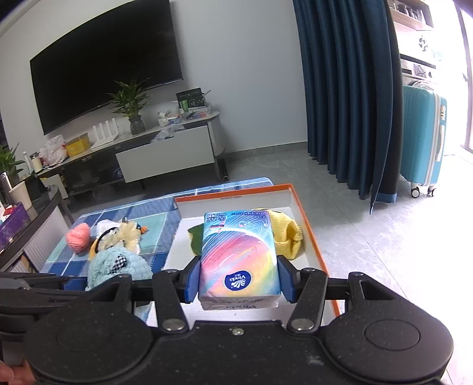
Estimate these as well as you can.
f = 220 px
(1) Suppose another picture is butted against this photo's left edge. Is the light blue pompom nearer that shared border than the opposite edge?
Solution: Yes.
(2) If I nudge the rainbow tissue pack closer to the light blue pompom, which way does it travel in the photo, right or left?
Solution: Left.
